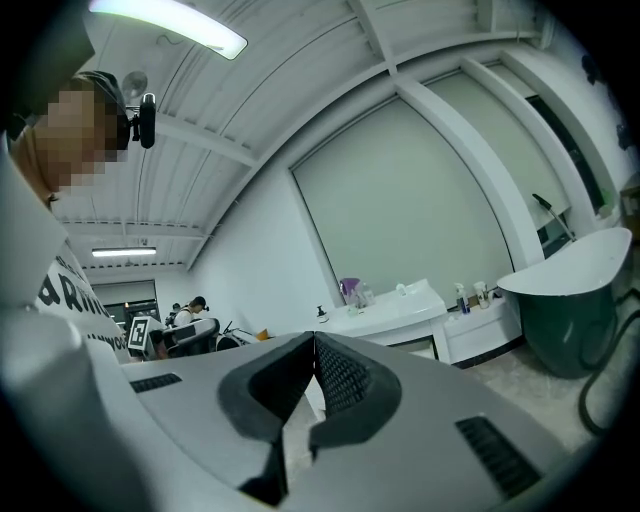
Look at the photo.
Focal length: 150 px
### If I'm looking through this camera, how far away is point (193, 176)? I need it in m.
1.49

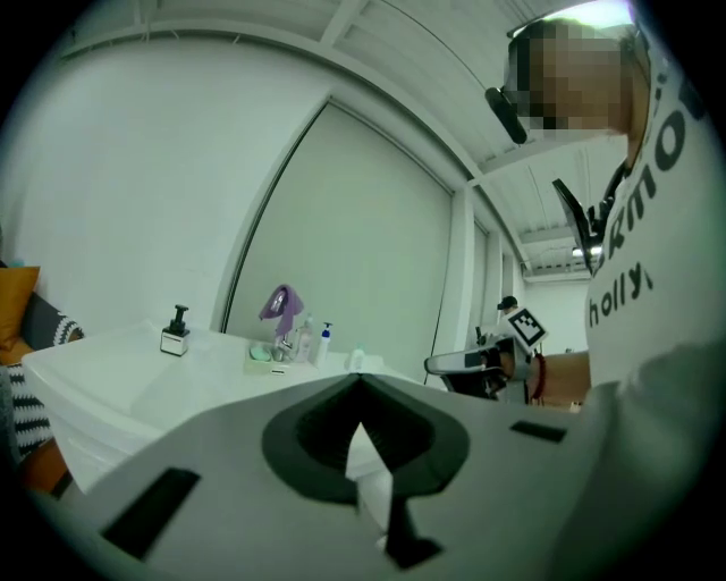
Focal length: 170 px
### If I'm looking through this camera, how far away is point (298, 161)? I need it in m.
0.84

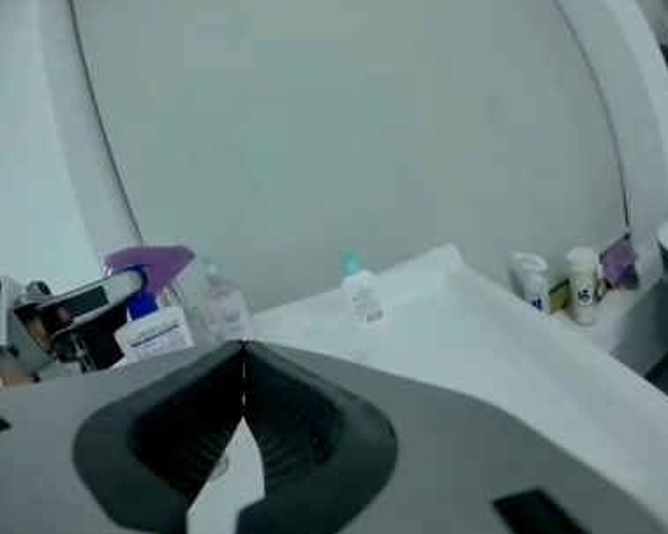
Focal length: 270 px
### If I'm looking through this camera, how far away is point (48, 164)? I need it in m.
0.42

